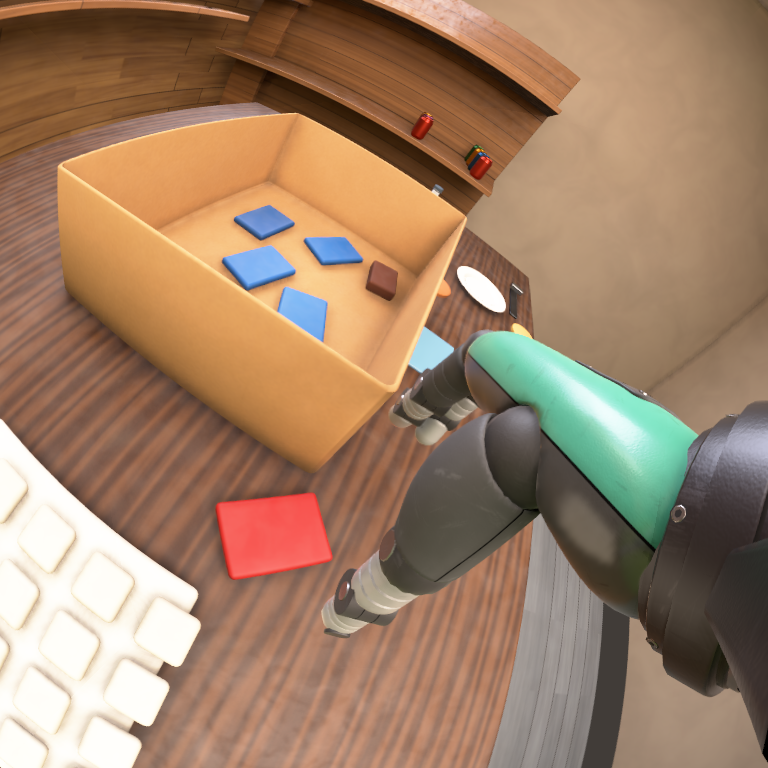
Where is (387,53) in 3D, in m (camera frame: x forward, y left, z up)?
(1.251, -0.017, 1.623)

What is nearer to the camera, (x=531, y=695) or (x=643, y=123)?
(x=531, y=695)

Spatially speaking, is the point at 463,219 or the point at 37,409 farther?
the point at 463,219

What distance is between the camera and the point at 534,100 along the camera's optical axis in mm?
1076

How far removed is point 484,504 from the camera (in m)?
0.092

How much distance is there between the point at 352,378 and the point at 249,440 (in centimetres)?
19.7

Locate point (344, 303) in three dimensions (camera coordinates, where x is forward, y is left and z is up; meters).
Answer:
(0.647, 0.072, 0.147)

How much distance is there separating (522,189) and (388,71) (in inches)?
45.93

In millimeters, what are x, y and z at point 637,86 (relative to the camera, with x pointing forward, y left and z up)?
(1275, -1552, 1822)

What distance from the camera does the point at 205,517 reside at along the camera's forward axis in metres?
0.339

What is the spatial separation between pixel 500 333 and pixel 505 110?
1810 mm

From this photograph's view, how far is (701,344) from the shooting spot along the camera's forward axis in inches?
85.18

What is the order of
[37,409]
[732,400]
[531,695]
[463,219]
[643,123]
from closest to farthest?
[37,409], [463,219], [531,695], [643,123], [732,400]

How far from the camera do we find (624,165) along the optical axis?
5.435 feet

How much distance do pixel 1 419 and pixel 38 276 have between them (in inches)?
9.40

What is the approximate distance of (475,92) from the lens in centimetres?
128.8

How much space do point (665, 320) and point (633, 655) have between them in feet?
7.846

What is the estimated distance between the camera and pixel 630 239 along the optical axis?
195.1cm

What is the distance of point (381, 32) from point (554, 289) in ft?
6.701

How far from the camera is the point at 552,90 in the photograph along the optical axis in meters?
1.160

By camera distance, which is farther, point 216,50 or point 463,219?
point 216,50

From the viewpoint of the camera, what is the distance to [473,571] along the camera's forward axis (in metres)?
0.469

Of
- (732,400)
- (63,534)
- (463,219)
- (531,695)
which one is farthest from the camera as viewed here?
(732,400)
